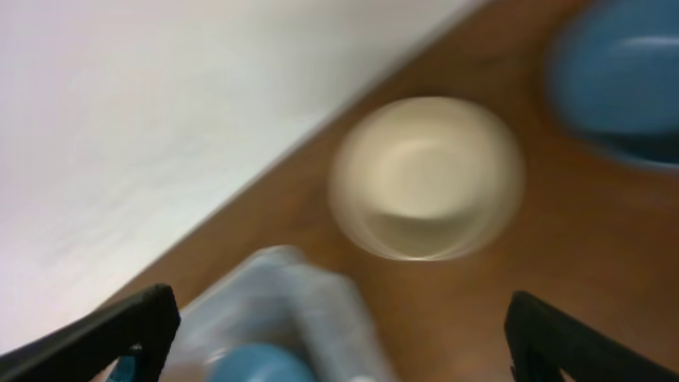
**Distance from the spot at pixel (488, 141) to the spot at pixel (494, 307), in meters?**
Looks like 0.174m.

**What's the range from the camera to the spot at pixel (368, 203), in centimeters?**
The spot at pixel (368, 203) sits about 42.8cm away.

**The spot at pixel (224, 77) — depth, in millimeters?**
Roughly 335mm from the viewpoint.

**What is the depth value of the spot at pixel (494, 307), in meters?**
The depth is 0.337m.

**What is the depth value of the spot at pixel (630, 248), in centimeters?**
That's 30.0cm.

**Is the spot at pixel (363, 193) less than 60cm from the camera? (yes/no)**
yes

